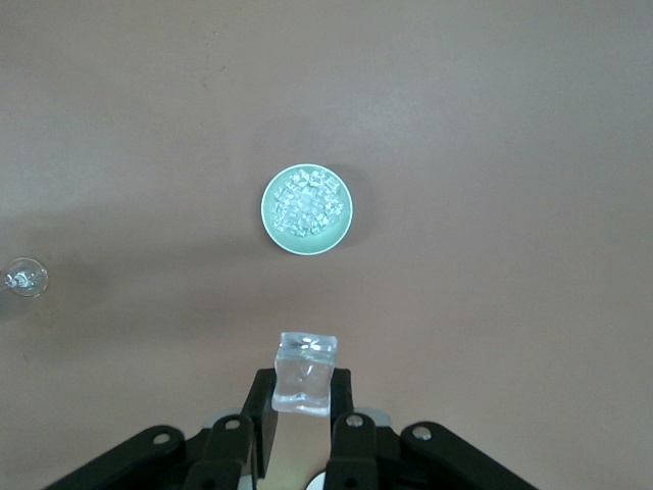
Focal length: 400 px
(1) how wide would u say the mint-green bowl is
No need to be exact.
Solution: around 0.14 m
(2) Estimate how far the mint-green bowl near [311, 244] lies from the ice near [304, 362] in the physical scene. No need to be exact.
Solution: around 0.46 m
